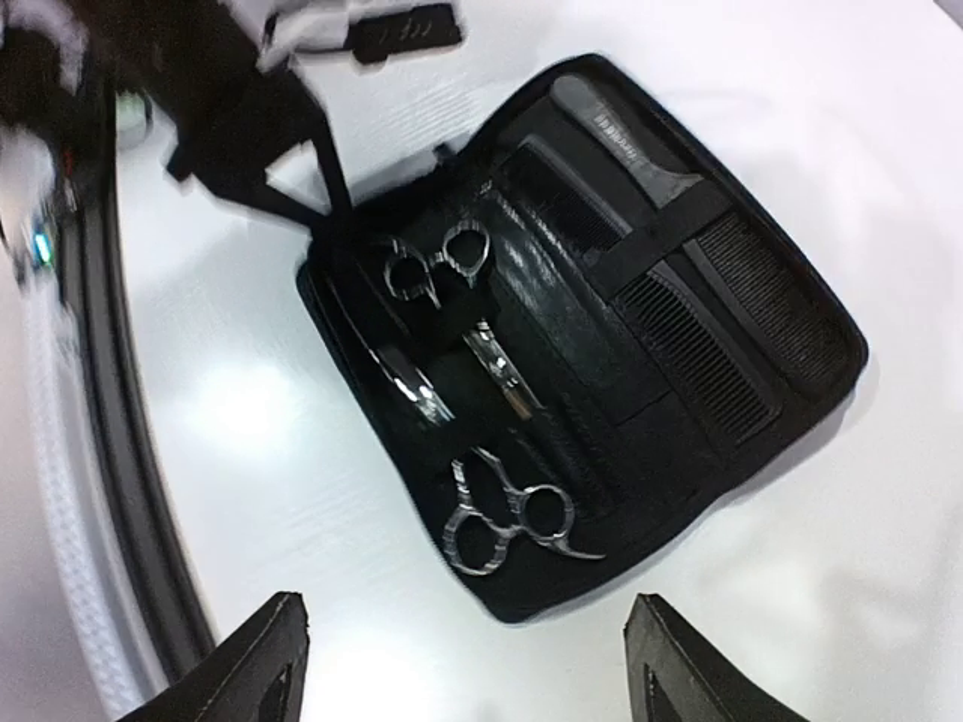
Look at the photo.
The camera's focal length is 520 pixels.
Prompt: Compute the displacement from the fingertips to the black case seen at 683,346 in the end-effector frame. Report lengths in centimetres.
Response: Should be 9.3cm to the right, 0.2cm up and 13.1cm forward.

